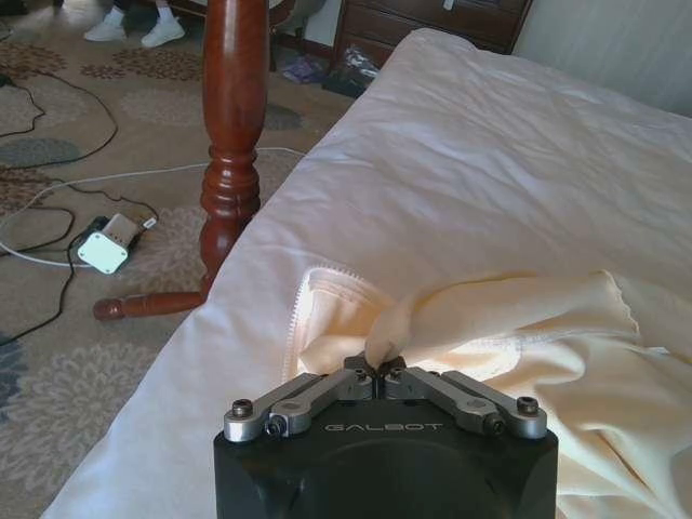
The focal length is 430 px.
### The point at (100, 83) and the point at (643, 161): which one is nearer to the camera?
the point at (643, 161)

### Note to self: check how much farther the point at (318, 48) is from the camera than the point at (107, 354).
238.2 cm

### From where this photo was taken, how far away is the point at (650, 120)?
122.3 cm

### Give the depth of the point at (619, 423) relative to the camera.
23.0 cm

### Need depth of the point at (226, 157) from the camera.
68.1 cm

